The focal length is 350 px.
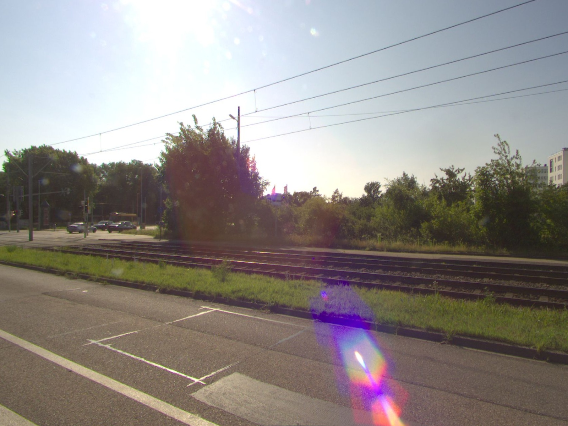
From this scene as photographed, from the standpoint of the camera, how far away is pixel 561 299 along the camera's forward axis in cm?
751

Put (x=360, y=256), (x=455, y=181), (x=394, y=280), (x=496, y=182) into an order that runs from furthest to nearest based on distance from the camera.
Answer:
(x=455, y=181) → (x=496, y=182) → (x=360, y=256) → (x=394, y=280)

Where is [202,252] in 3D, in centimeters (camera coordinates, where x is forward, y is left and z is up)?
(1824, 424, -197)

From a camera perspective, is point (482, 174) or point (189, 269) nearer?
point (189, 269)

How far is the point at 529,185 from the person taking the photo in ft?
56.6

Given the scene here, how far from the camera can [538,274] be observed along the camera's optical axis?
10682mm

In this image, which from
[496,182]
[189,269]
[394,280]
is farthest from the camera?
[496,182]

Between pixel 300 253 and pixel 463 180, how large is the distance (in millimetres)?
28118

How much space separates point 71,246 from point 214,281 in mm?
19144

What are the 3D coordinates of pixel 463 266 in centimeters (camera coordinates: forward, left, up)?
(1288, -673, -193)

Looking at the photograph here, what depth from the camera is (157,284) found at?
326 inches

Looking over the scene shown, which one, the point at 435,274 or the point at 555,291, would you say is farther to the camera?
the point at 435,274

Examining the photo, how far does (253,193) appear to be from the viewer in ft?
99.5

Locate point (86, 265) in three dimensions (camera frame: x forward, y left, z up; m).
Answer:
(11.40, 6.39, -1.62)

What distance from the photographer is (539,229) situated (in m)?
16.8

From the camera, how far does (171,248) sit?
73.2 feet

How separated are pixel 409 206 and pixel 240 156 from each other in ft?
49.7

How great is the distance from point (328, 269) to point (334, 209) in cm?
1588

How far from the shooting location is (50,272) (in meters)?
11.1

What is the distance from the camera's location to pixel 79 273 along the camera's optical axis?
402 inches

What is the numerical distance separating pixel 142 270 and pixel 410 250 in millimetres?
14869

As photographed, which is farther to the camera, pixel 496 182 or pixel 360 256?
pixel 496 182

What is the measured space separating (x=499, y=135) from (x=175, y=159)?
26796 millimetres
